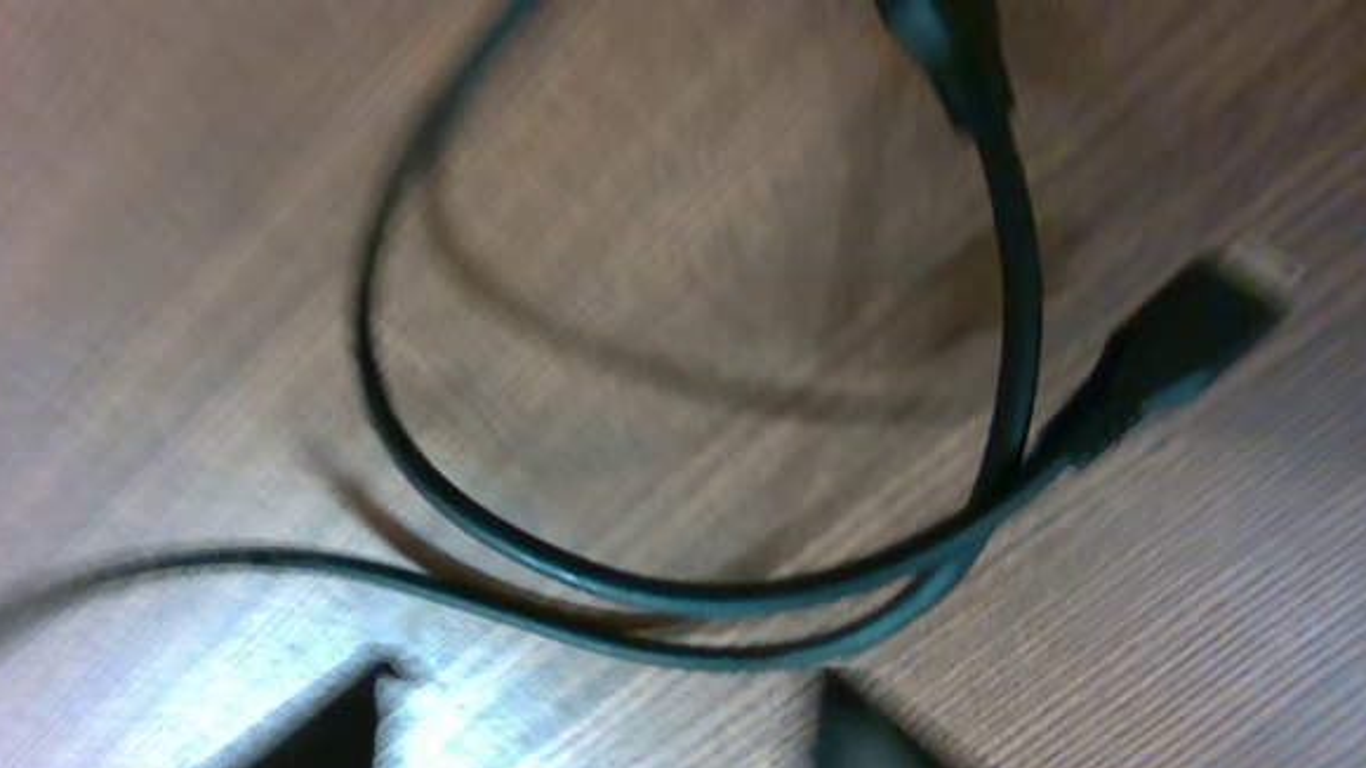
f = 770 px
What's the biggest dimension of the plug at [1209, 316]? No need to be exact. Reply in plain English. I'd guess 2 inches.
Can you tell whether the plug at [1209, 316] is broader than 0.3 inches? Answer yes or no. Yes
